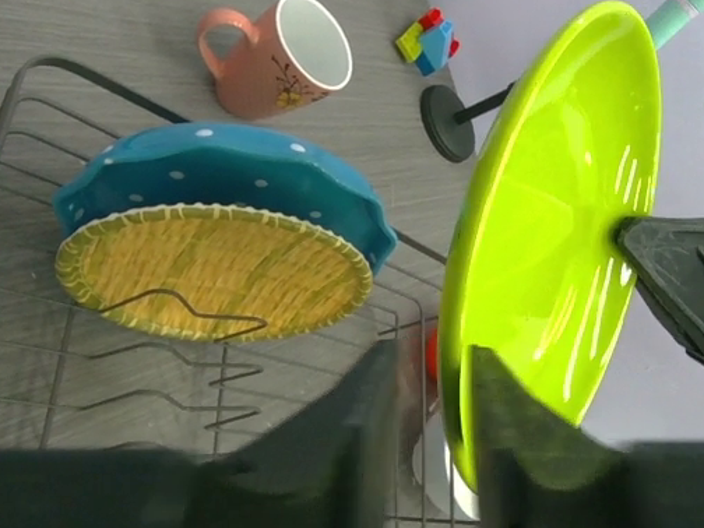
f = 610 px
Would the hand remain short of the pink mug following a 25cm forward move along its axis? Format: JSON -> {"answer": true}
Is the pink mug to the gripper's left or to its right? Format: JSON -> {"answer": "left"}
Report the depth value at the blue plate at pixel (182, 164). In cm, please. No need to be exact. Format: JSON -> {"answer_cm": 30}
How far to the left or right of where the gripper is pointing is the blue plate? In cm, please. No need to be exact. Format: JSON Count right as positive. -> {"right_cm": -12}
